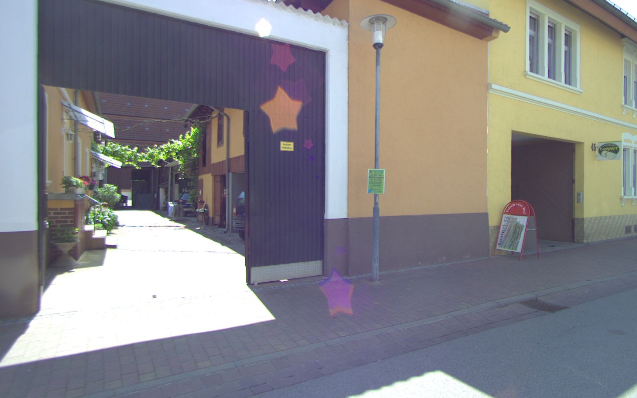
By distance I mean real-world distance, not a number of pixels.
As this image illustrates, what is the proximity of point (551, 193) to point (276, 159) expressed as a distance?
37.1ft

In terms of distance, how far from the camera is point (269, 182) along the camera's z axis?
6.21 metres

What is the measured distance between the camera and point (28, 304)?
451 cm

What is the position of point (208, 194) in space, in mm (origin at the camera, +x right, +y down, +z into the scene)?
(-5336, -224, 17728)

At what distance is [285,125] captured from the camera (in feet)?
20.7

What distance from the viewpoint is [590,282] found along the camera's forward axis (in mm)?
7436

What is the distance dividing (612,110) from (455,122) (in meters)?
9.53

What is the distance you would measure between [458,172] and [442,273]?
2.31 meters

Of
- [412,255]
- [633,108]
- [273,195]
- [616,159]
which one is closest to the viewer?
[273,195]

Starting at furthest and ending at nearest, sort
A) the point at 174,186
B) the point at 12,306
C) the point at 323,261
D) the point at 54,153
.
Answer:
the point at 174,186 → the point at 54,153 → the point at 323,261 → the point at 12,306

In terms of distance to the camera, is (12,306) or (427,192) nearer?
(12,306)

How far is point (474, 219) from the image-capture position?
8909 millimetres

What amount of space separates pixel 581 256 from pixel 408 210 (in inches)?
251

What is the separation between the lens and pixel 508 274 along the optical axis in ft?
26.7

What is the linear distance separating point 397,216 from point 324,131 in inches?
92.1

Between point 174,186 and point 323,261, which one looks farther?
point 174,186

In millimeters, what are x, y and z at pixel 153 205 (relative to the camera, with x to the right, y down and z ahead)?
(-17031, 590, 37848)

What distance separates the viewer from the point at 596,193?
12852 mm

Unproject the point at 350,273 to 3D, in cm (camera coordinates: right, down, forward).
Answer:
(59, 133, 679)

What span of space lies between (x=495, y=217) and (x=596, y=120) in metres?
7.21

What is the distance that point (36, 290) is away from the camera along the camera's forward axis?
462 centimetres

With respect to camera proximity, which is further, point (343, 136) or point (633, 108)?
point (633, 108)

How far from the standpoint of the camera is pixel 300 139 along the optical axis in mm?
6500
